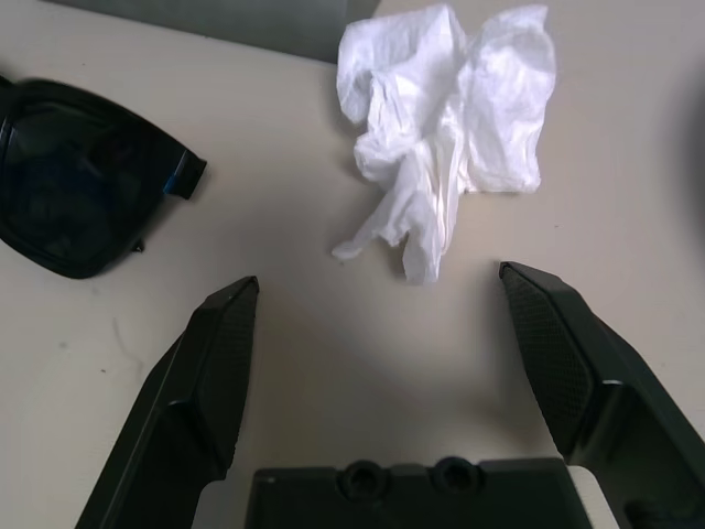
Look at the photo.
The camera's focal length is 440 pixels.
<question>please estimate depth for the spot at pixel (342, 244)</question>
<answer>Roughly 5.0 in.</answer>
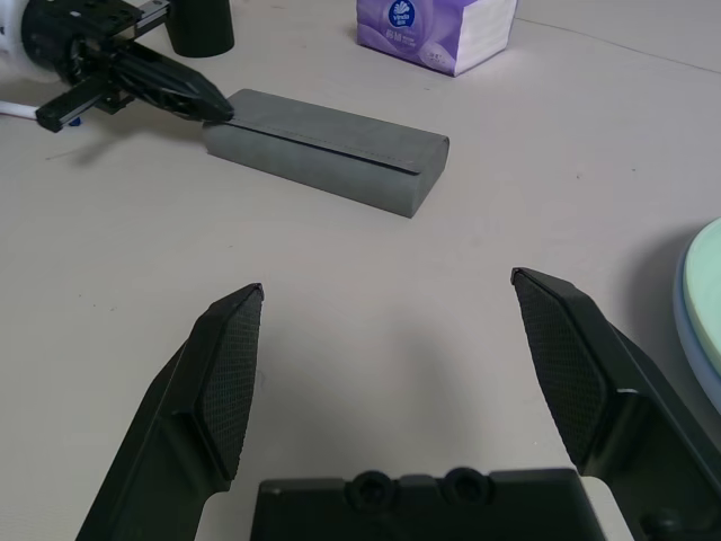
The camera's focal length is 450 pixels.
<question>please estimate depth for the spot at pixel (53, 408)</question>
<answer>Roughly 7.0 in.</answer>
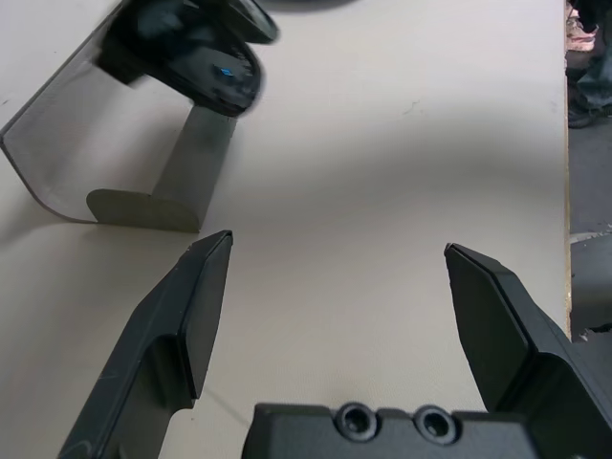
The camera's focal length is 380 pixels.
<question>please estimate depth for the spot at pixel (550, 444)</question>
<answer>Roughly 3.0 in.</answer>
